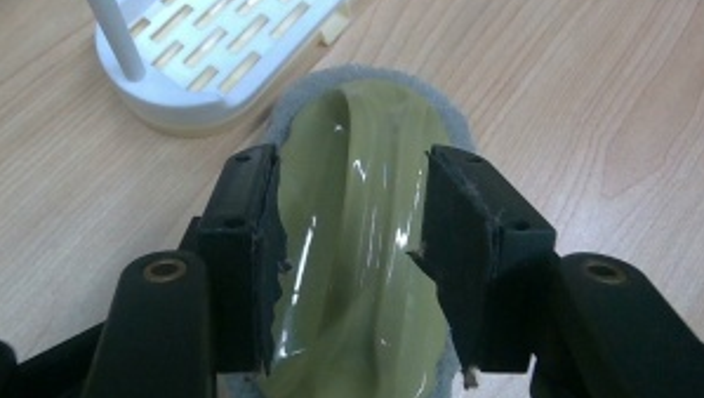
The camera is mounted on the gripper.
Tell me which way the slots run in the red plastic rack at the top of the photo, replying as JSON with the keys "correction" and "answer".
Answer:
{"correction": "The rack is white, not red.", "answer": "The slots run diagonally in the photo."}
What's the distance to pixel (206,312) from the camera position?
Answer:
roughly 64 mm
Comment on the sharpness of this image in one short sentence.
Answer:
The image is a bit soft and low in resolution, but the main shapes are clear.
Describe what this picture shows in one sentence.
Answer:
Two dark gripper jaws are on either side of a shiny olive-green object with a grey fuzzy edge, on a light wood-grain surface with a slotted white plastic rack behind it.
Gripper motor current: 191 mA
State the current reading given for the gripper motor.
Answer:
191 mA
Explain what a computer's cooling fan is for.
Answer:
It moves air through the computer to carry heat away from its parts.
